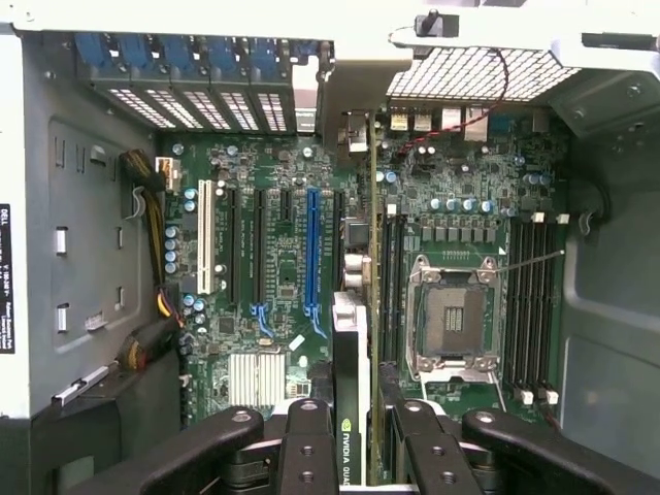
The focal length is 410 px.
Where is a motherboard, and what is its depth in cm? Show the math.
Location: (266, 219)
Opposite edges: (165, 269), (560, 265)
Apparent size = √((560 − 165)² + (269 − 265)²) = 395 px
True size ≈ 31.6 cm
Distance from the camera = focal length × true size ÷ apparent size = 410 × 31.6 ÷ 395 = 32.8 cm
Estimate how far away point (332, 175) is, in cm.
32.1
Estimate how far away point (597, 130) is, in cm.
26.1
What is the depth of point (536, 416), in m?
0.337
